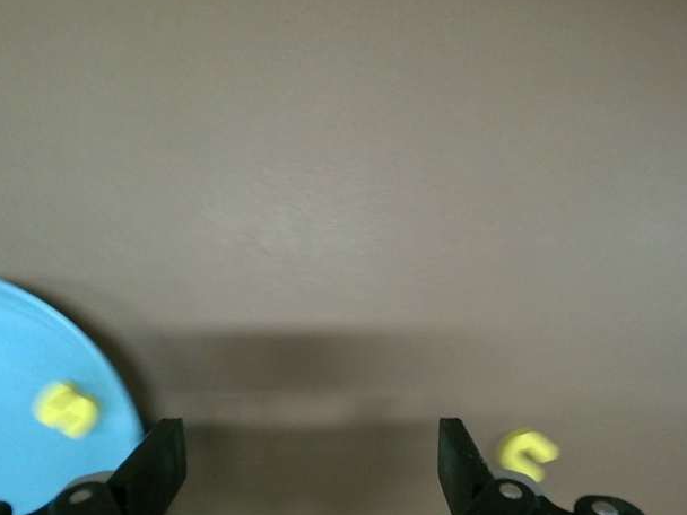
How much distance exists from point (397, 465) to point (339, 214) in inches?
5.42

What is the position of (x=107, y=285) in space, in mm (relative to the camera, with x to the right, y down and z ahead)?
(-118, 14, 216)

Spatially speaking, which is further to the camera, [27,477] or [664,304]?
[664,304]

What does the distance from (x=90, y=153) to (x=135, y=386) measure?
0.120 m

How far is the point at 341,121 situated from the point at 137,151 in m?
0.107

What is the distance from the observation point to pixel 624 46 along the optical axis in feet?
0.860

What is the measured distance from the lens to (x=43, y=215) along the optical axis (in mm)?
214

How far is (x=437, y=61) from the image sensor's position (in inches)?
9.68

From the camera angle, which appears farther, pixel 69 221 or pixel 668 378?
pixel 668 378

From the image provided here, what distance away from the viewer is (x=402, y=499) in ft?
0.756

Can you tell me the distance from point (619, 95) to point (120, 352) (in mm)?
314

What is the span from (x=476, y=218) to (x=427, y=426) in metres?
0.117

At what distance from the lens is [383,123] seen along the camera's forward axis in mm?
240

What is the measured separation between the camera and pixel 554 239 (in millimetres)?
250

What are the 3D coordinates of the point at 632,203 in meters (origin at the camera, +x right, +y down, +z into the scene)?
(0.170, -0.032, 0.257)

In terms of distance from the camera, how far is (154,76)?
0.225 m

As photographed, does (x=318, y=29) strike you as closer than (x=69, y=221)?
No

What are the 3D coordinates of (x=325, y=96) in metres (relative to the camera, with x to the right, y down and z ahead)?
(-0.009, -0.087, 0.237)

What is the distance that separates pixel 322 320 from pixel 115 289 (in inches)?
4.13

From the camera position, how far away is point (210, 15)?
0.757 feet

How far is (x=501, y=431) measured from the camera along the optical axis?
0.786 feet
